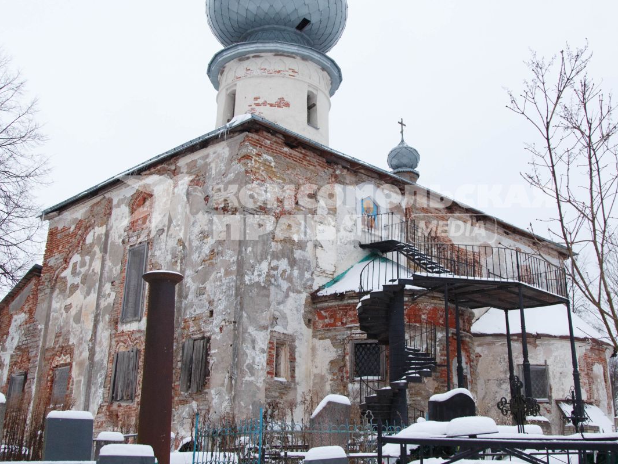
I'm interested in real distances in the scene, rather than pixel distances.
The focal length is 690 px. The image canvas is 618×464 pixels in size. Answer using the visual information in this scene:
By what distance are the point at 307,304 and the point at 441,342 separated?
340 cm

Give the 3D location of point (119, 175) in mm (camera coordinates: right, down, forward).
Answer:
(-5461, -1631, 20074)

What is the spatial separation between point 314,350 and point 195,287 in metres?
3.24

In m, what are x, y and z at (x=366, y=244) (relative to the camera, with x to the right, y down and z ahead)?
(1.56, 0.34, 18.69)

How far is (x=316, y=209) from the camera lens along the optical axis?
1814cm

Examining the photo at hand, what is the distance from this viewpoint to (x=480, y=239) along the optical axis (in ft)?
75.4

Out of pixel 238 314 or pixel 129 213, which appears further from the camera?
pixel 129 213

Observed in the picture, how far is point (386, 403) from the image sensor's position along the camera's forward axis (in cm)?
1409

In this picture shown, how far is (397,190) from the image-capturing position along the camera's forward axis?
2075 cm

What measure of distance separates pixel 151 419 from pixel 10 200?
28.0ft

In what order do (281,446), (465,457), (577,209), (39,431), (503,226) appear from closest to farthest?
1. (577,209)
2. (465,457)
3. (281,446)
4. (39,431)
5. (503,226)

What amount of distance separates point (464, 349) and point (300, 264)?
4.60 meters

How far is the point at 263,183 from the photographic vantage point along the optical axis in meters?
17.2

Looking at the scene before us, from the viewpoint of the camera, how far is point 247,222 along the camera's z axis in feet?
54.9

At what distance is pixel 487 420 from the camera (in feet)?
22.0

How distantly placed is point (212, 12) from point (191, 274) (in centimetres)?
921

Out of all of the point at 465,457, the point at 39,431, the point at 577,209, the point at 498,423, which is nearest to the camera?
the point at 577,209

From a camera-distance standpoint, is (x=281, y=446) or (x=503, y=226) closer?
(x=281, y=446)

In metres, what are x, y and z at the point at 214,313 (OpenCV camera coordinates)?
(-2.18, 1.90, 16.24)

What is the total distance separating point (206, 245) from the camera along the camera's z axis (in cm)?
1700

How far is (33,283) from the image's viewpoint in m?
22.8

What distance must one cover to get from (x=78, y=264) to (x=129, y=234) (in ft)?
8.93

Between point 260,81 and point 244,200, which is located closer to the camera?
point 244,200
